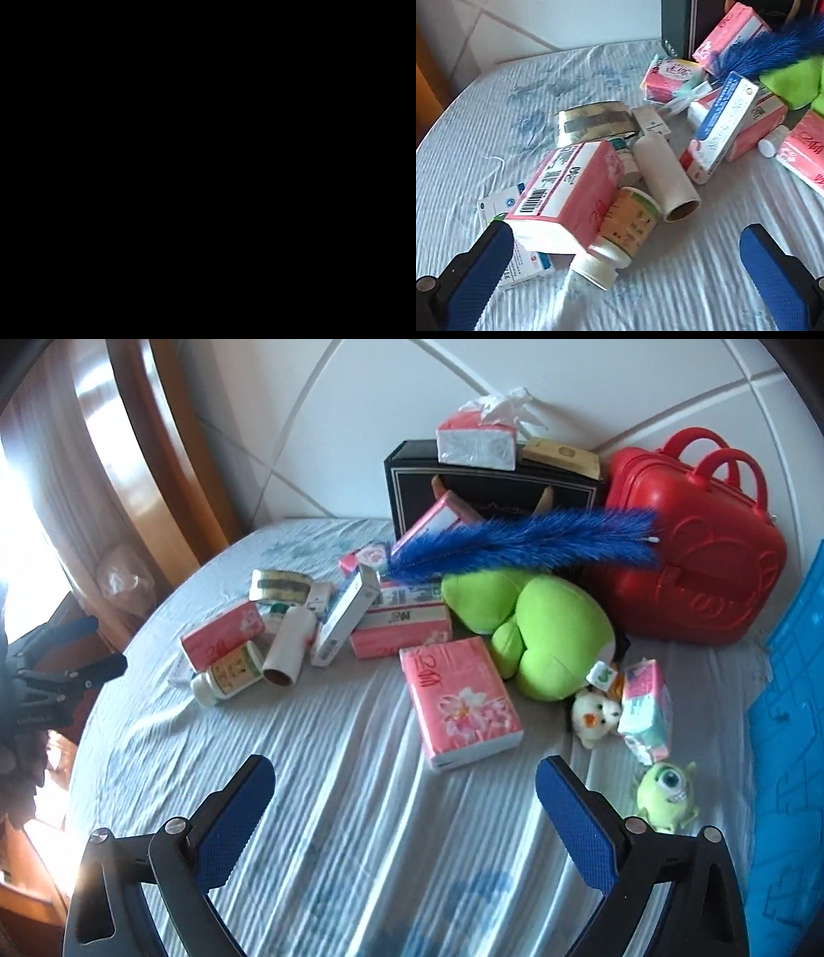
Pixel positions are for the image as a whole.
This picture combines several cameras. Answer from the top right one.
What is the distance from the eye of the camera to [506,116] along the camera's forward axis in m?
0.447

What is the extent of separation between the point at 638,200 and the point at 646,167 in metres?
0.053

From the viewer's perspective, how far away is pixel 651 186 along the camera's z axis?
31.2cm

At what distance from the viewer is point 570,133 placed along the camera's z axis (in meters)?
0.347

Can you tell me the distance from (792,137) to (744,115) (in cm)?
8.2

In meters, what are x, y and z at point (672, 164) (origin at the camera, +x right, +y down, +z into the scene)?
(0.058, -0.001, 0.317)

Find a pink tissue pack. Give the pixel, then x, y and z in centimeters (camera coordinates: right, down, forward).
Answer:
[569, 192], at (-4.5, 2.4, 25.3)

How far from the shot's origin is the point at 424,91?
47.3 centimetres

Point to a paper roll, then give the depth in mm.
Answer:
(667, 178), 306 mm

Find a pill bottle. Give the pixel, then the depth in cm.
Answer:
[620,239], 26.3 cm

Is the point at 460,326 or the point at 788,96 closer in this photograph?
the point at 460,326

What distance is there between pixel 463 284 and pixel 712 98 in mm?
347

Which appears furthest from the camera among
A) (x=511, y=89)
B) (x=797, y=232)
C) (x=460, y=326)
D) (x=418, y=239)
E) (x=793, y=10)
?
(x=511, y=89)

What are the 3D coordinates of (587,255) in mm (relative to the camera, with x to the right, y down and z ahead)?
(-30, 84, 257)

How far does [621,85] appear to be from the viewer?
0.463m

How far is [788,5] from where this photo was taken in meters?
0.358

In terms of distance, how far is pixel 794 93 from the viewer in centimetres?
33.9

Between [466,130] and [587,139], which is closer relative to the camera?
[587,139]

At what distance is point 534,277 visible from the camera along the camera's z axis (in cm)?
28.4

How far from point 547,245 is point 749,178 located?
25.3 centimetres
